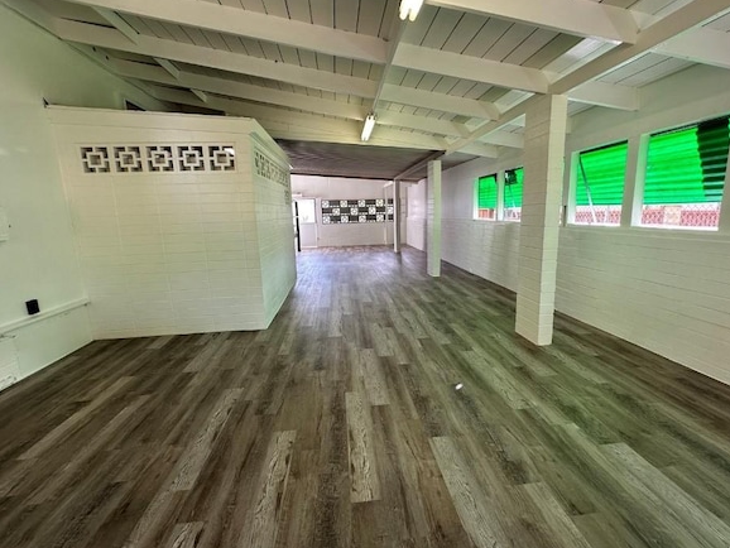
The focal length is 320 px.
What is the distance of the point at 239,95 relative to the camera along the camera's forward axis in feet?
14.1

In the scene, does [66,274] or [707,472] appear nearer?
[707,472]

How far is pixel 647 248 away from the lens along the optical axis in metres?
3.04

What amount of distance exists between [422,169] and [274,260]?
545 cm

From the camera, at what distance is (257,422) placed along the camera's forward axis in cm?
216

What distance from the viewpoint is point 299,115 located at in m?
5.15

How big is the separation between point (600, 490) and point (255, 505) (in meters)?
1.67

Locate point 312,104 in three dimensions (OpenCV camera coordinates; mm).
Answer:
(-718, -2365, 4393)

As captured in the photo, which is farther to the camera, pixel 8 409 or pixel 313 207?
pixel 313 207

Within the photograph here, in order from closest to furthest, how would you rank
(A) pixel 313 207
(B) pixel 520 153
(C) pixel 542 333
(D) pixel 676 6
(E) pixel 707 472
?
1. (E) pixel 707 472
2. (D) pixel 676 6
3. (C) pixel 542 333
4. (B) pixel 520 153
5. (A) pixel 313 207

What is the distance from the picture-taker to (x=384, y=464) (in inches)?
69.4

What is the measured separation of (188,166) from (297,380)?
258 cm

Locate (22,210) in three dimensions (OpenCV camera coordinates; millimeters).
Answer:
(-2942, -553, 2815)

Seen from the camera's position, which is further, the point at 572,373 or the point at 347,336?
the point at 347,336

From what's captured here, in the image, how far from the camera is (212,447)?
1.94m

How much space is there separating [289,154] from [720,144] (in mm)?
6777

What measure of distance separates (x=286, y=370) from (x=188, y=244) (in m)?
1.88

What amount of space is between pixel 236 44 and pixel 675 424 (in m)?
4.70

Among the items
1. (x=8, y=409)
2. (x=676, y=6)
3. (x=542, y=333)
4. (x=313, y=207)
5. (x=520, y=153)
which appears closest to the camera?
(x=676, y=6)

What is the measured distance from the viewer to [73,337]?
11.0ft

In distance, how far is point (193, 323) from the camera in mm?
3799

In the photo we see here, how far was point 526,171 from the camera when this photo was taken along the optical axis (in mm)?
3310

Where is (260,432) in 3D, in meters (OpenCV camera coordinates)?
(-0.66, 1.00, 2.06)
